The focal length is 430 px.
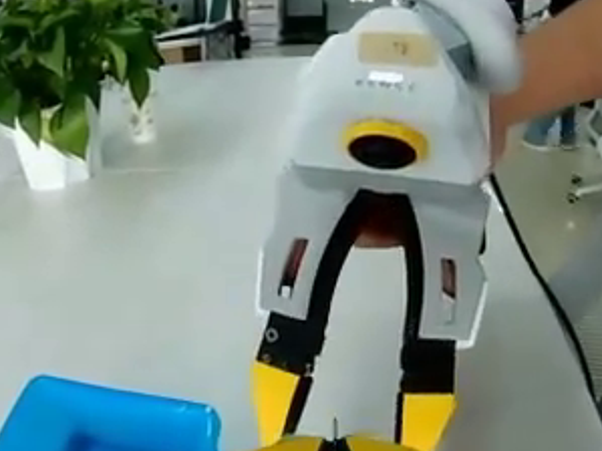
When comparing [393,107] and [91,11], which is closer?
[393,107]

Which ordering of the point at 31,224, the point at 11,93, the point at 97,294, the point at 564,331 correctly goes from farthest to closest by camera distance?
the point at 31,224, the point at 11,93, the point at 97,294, the point at 564,331

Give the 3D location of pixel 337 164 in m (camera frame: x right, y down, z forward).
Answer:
(0.013, -0.022, 0.154)

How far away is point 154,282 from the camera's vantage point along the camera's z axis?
0.369m

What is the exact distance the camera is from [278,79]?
120.9cm

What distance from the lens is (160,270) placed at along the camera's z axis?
1.268ft

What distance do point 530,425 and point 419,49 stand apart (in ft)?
0.764

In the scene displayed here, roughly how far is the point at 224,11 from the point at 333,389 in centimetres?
184.1

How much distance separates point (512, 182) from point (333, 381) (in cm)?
266.1

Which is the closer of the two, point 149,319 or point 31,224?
point 149,319

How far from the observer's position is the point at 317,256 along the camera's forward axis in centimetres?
17.9

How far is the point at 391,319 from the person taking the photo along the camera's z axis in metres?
0.318

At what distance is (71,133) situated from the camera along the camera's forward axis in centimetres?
48.0

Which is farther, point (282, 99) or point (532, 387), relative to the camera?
point (282, 99)

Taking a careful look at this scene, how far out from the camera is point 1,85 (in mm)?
419

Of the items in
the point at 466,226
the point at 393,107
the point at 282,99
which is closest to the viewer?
the point at 393,107

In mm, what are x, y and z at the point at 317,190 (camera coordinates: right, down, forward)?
(7, -15, 185)

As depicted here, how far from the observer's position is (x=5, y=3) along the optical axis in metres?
0.438

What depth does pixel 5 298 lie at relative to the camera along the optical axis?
0.347 meters

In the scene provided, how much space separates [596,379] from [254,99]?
2.927 ft

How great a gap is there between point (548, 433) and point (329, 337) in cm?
17.1

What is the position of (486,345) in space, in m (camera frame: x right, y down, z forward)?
(0.137, 0.088, 0.285)

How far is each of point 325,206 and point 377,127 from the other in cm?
6.3
